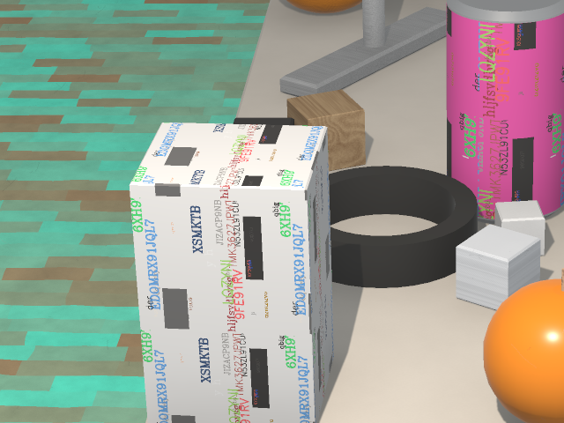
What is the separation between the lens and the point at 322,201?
870 millimetres

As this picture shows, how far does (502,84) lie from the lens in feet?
3.331

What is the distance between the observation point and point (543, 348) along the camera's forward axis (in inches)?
32.65

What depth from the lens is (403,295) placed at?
3.233 ft

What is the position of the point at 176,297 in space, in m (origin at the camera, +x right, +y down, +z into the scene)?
(-0.046, 0.038, 0.851)

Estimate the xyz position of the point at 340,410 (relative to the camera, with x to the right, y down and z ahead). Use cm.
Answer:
(2.7, 9.1, 88.7)

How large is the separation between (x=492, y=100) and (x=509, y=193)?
5.4 cm

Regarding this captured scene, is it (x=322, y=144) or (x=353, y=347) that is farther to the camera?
(x=353, y=347)

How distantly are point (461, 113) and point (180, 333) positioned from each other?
0.820ft

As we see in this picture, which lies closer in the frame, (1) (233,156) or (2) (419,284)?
(1) (233,156)

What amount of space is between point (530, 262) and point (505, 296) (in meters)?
0.024

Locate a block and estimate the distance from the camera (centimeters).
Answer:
(496, 265), 95.5 centimeters

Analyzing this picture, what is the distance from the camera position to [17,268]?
2.604 m

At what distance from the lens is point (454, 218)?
1.008 meters

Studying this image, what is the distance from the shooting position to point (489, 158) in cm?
103.5

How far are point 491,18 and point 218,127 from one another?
0.192m

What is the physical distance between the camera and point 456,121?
1.043m

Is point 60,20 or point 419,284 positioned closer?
point 419,284
